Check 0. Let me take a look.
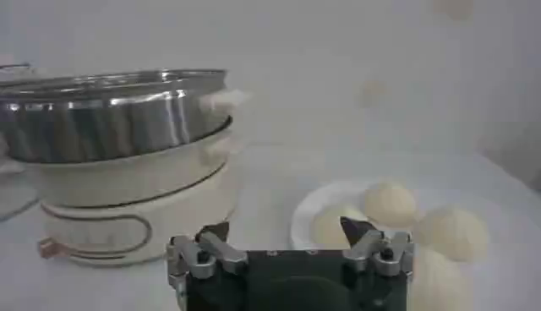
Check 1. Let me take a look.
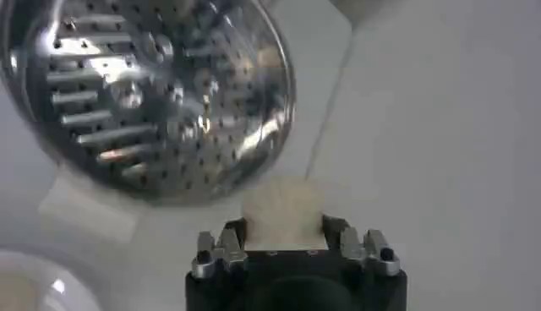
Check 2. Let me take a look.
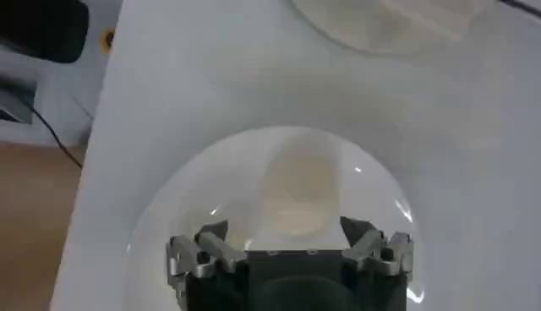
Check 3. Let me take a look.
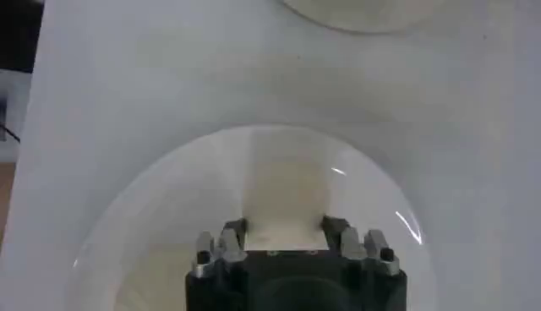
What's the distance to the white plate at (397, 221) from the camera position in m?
0.253
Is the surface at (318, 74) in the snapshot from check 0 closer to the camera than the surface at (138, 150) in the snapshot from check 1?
No.
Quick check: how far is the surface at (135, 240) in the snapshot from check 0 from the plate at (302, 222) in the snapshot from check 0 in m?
0.212
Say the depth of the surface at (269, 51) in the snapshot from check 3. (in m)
0.254
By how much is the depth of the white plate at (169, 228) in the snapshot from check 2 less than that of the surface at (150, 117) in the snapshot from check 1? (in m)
0.080
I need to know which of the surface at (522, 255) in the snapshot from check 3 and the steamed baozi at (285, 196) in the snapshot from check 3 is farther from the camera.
surface at (522, 255) in the snapshot from check 3
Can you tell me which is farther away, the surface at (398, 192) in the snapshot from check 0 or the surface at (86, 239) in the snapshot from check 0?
surface at (398, 192) in the snapshot from check 0
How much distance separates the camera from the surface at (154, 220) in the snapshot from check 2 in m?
0.254
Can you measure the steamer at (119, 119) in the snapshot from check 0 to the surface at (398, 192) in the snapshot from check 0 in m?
0.394
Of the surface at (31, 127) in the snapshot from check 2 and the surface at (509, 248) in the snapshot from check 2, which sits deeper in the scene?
surface at (31, 127) in the snapshot from check 2
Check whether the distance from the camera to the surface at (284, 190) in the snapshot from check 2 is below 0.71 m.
Yes.
